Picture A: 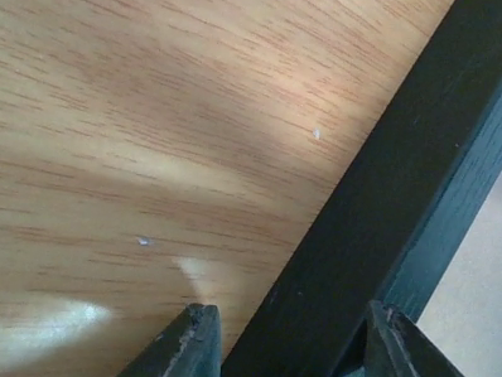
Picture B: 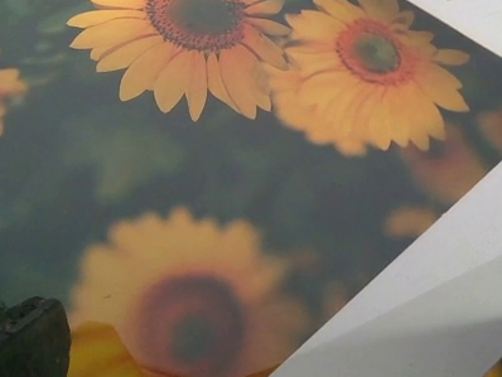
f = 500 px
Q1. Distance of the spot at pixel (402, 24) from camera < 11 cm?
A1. No.

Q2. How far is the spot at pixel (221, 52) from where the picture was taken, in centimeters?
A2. 14.3 cm.

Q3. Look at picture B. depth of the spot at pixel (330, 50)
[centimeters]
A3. 14.6 cm.

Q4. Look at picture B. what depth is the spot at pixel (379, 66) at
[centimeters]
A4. 14.4 cm.

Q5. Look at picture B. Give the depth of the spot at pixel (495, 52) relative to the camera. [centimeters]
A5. 14.6 cm.

